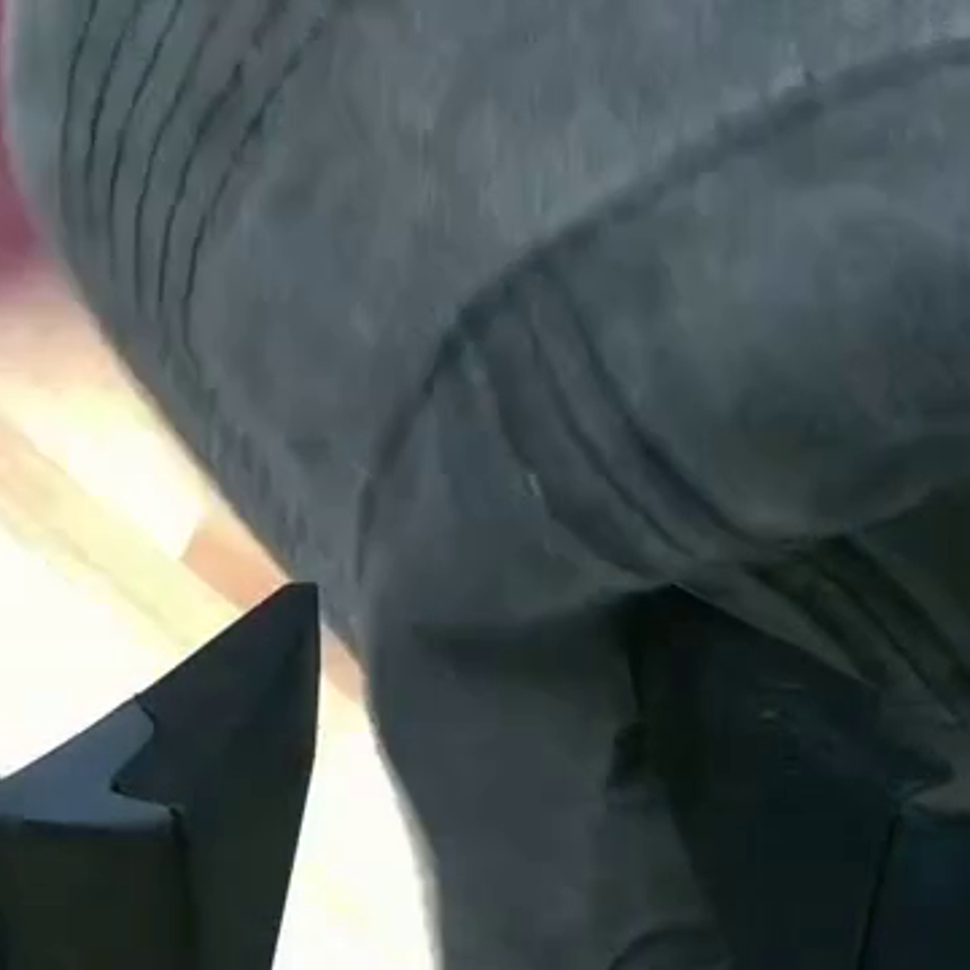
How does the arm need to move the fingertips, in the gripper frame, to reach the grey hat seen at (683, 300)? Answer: 1.4 cm right; 4.4 cm up; 1.7 cm back.
